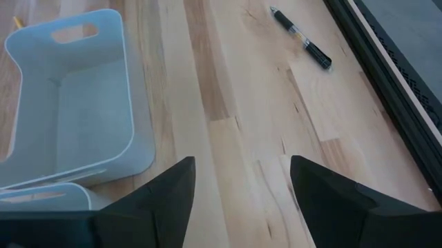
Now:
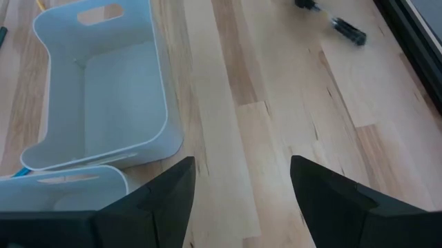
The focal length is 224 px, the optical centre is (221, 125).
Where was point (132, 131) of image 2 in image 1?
[105, 148]
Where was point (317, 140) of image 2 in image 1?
[284, 154]
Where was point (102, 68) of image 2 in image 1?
[77, 85]
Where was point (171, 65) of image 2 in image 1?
[146, 82]
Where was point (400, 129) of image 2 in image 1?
[361, 142]
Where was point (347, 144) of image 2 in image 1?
[312, 157]
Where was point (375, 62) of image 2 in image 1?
[338, 80]
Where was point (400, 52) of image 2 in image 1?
[361, 71]
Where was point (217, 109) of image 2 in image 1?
[190, 125]
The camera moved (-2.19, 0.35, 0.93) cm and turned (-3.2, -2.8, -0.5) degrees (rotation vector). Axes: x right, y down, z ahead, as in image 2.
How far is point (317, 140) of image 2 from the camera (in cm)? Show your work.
Same point in image 1: (284, 154)
Lens distortion: small
With the camera's turn undone = (284, 154) rotated by (3.2, 2.8, 0.5) degrees = (295, 142)
Disparity in x = 295 - 317 = -22 px
Pixels from centre = 295 - 221 = 74 px
Depth = (focal length · move right - pixels from centre · move ahead) / disparity = (224 · (-2.19) - 74 · 0.93) / (-22) = (-490.56 - 68.82) / (-22) = -559.38 / (-22) = 25.4 cm
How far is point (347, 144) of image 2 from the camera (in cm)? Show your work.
Same point in image 1: (312, 157)
Lens distortion: small
With the camera's turn undone = (312, 157) rotated by (3.2, 2.8, 0.5) degrees = (324, 146)
Disparity in x = 324 - 347 = -23 px
Pixels from centre = 324 - 221 = 103 px
Depth = (focal length · move right - pixels from centre · move ahead) / disparity = (224 · (-2.19) - 103 · 0.93) / (-23) = (-490.56 - 95.79) / (-23) = -586.35 / (-23) = 25.5 cm
